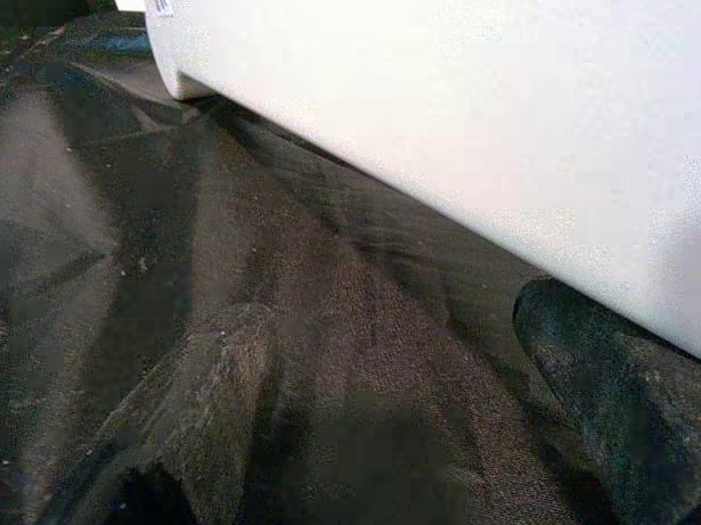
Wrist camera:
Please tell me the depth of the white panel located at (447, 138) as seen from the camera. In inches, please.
From the lens, the white panel located at (447, 138) is about 3.3 in away.
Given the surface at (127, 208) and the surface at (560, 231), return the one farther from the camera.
Seen from the camera, of the surface at (127, 208) and the surface at (560, 231) the further one is the surface at (127, 208).
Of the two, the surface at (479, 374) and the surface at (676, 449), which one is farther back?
Of the surface at (479, 374) and the surface at (676, 449), the one with the larger depth is the surface at (479, 374).
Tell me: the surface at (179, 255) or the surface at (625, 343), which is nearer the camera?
Between the surface at (179, 255) and the surface at (625, 343), the one that comes first in depth is the surface at (625, 343).
